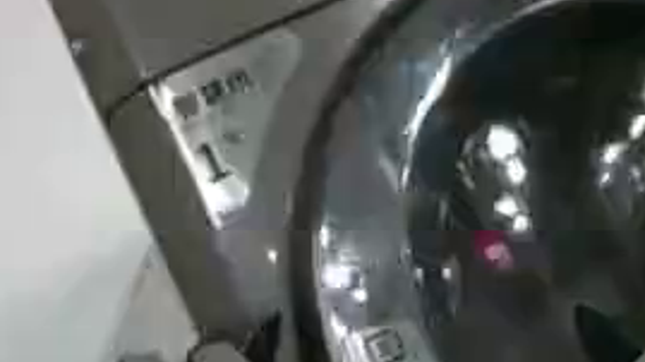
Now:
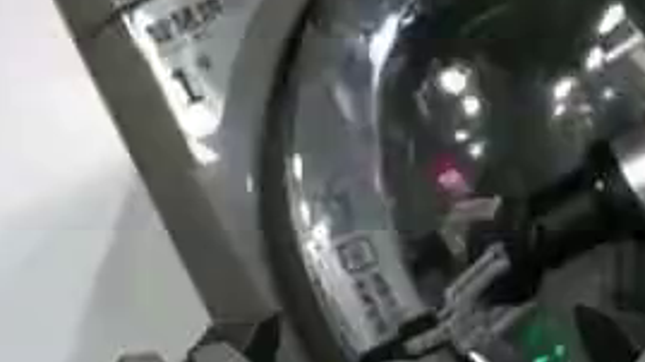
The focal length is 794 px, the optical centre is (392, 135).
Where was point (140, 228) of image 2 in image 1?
[150, 310]
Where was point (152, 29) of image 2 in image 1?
[178, 102]
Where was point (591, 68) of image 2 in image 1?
[628, 145]
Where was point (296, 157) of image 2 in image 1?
[324, 232]
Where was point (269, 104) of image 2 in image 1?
[298, 180]
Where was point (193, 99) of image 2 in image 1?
[218, 174]
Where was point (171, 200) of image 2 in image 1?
[194, 280]
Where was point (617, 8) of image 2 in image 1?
out of view
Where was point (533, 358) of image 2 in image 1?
out of view
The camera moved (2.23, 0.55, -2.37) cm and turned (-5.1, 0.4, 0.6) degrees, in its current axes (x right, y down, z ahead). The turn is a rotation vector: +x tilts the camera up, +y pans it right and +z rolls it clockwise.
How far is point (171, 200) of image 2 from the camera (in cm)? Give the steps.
Match in image 1: (194, 280)
Lens distortion: small
With the camera's turn undone = (194, 280) rotated by (5.1, -0.4, -0.6) degrees = (192, 210)
Disparity in x = 192 − 171 = 21 px
Pixels from centre = 192 − 392 = -200 px
Depth = (focal length × move right − pixels from centre × move ahead) / disparity = (794 × 2.23 − (-200) × (-2.37)) / 21 = (1770.62 − 474) / 21 = 1296.62 / 21 = 61.7 cm
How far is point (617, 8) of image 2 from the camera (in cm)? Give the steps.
Match in image 1: out of view, so can't triangulate
Depth ≈ 71.6 cm
